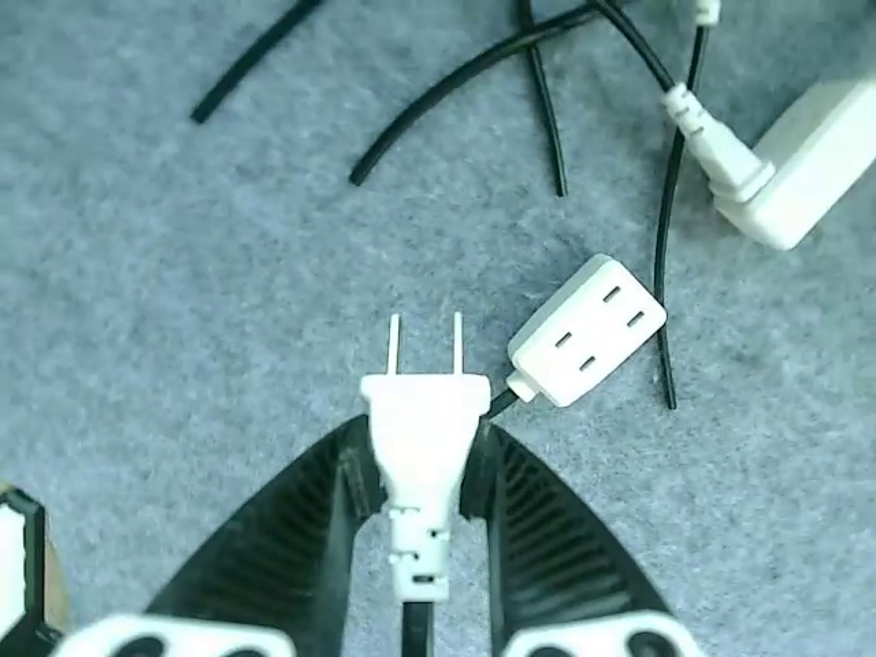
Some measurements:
> Could you tell me the width of the white outlet socket at x=587, y=334? No need to be exact.
Around 3 centimeters
> Which of the white plug at x=422, y=440 and the white block at x=816, y=149 is at the front, depth-wise?
The white plug
> what depth is the white outlet socket at x=587, y=334 at
No need to be exact.
Around 20 centimeters
> How long is the white outlet socket at x=587, y=334 in reality? No need to be exact.
Around 6 centimeters
